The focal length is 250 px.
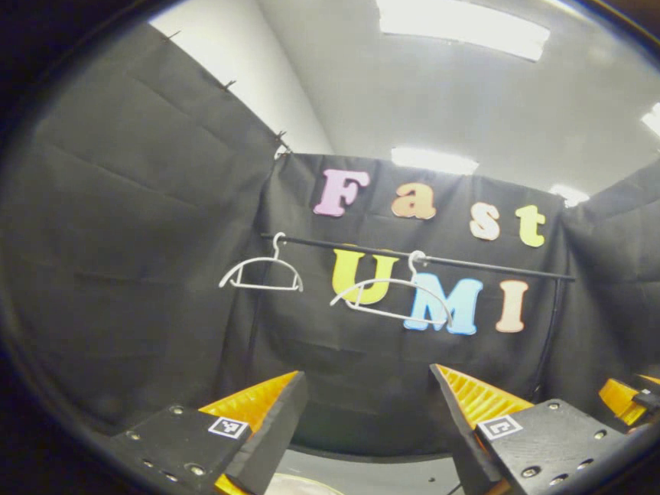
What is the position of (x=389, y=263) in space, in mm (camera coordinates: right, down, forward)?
(303, 93, 1219)

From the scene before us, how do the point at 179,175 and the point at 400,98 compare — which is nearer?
the point at 179,175

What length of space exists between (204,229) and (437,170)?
54.94 inches

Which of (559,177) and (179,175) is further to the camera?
(559,177)

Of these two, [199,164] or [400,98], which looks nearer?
[199,164]

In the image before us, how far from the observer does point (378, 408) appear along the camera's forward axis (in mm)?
968

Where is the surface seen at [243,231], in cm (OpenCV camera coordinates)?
(-52.3, -11.0, 140.7)

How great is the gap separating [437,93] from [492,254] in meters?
1.944

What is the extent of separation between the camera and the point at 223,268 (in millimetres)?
1263

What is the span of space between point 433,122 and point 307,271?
7.800ft

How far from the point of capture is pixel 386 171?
4.666 ft

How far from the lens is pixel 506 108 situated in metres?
1.571

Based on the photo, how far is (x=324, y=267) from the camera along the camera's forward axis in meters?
1.290

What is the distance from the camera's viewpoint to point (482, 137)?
2.160 m

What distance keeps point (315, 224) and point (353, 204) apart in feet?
0.846

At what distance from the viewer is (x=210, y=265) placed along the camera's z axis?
1.178 meters

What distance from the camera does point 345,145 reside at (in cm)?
328.9

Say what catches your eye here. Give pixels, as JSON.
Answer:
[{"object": "black rail", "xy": [465, 264]}]
